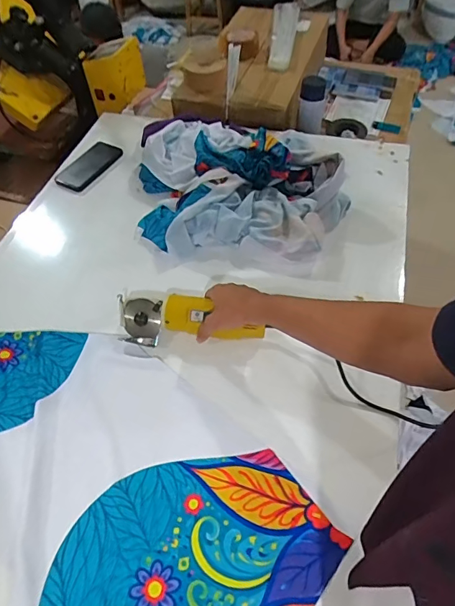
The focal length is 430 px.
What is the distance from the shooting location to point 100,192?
3.175 ft

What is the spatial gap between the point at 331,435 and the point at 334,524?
0.113 meters

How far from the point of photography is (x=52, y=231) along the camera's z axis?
3.095 ft

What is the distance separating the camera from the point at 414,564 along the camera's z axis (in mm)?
343

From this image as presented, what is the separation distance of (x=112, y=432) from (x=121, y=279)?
0.327 m

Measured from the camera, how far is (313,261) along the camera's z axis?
80.1cm

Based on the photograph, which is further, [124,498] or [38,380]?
[38,380]

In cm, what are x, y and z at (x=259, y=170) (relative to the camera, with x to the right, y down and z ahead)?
(6.3, -26.3, 86.1)

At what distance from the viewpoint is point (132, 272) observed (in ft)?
2.841

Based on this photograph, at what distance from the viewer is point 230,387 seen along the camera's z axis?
2.217 feet

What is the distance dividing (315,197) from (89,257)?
1.570 feet

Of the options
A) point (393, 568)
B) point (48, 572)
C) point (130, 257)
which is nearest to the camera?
point (393, 568)

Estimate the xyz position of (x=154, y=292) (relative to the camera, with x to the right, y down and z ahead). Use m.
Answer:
(-0.137, -0.019, 0.814)

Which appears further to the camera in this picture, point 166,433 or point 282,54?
point 282,54

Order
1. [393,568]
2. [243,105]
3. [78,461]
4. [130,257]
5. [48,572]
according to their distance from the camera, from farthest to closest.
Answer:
1. [243,105]
2. [130,257]
3. [78,461]
4. [48,572]
5. [393,568]

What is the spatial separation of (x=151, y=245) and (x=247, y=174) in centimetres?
23.9

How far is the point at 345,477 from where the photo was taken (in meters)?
0.592

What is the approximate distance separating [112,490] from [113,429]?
93 mm

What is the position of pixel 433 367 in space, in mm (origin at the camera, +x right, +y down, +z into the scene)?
(207, 65, 437)

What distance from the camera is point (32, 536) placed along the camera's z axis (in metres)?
0.573

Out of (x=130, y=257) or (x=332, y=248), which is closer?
(x=332, y=248)

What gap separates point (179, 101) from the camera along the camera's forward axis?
115.5 cm

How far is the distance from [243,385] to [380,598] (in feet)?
1.132
